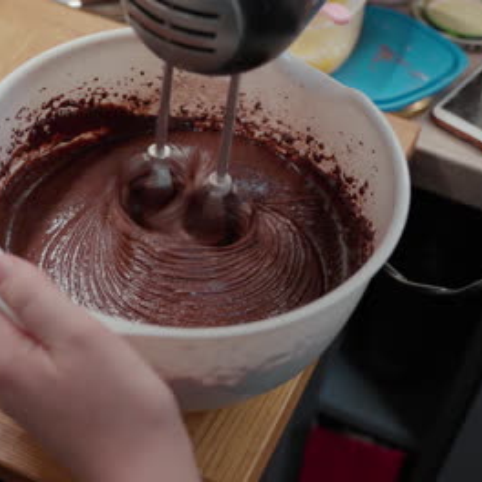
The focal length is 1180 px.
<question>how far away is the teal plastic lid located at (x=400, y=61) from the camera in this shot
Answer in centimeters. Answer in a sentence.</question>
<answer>From the viewpoint of this photo, the teal plastic lid located at (x=400, y=61) is 89.8 centimeters away.</answer>
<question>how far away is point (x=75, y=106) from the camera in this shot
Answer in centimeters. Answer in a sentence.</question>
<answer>From the viewpoint of this photo, point (x=75, y=106) is 74.3 centimeters away.</answer>
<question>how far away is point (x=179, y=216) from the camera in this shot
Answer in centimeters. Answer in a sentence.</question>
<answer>From the viewpoint of this photo, point (x=179, y=216) is 69.8 centimeters away.</answer>
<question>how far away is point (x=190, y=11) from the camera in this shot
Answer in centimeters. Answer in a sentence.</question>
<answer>From the viewpoint of this photo, point (x=190, y=11) is 52.2 centimeters away.</answer>
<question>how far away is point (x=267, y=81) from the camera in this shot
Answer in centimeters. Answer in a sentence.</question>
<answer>From the viewpoint of this photo, point (x=267, y=81) is 72.1 centimeters away.</answer>
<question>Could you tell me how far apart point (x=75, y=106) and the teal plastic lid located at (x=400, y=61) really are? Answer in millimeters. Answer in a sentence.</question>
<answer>The segment joining point (x=75, y=106) and the teal plastic lid located at (x=400, y=61) has a length of 289 millimeters.</answer>
